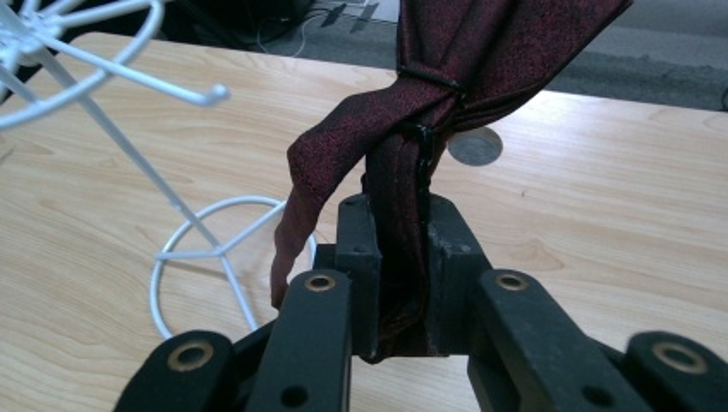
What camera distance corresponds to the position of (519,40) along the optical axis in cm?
8.0

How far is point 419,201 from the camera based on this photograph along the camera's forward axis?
0.09 meters

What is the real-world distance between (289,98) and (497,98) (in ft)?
1.14

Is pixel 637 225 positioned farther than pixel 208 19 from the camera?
No

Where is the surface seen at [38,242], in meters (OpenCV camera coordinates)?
(-0.298, 0.034, 0.340)

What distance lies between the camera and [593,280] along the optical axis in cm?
26.3

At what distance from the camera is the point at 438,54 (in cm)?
8.4

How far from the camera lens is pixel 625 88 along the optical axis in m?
1.23

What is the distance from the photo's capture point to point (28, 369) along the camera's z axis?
0.28 m

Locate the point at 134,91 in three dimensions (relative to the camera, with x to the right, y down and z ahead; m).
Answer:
(-0.271, -0.135, 0.440)

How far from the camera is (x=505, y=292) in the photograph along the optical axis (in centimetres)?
6.9

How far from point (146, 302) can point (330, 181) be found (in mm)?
279

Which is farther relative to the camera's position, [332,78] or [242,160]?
[332,78]

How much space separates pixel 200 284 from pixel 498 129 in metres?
0.29

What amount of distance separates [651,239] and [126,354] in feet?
1.30

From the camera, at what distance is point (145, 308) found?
292 millimetres
